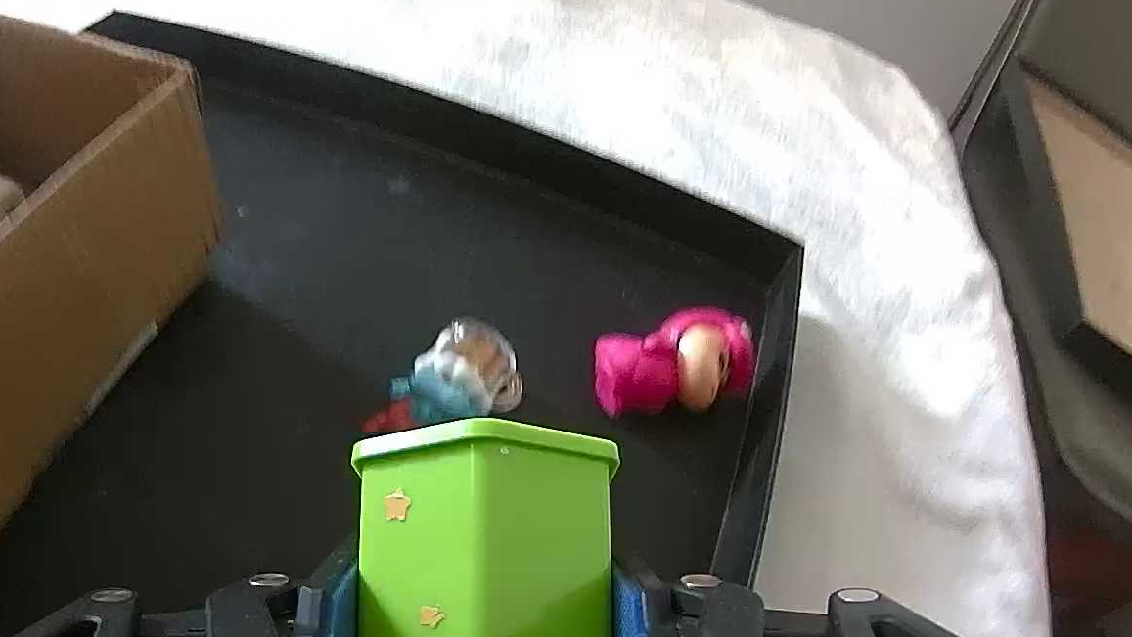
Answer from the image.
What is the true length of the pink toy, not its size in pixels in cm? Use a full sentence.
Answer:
Physically, the pink toy is about 5.8 cm in length.
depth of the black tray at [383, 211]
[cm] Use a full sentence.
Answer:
In this image, the depth of the black tray at [383, 211] is roughly 30.8 cm.
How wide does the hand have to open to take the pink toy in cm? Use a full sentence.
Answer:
Edge to edge, the pink toy spans 3.1 cm.
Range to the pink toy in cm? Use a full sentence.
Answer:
In this image, the depth of the pink toy is roughly 25.1 cm.
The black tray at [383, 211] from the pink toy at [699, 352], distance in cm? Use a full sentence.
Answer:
The pink toy at [699, 352] lies at a distance from the black tray at [383, 211] of about 14.6 cm.
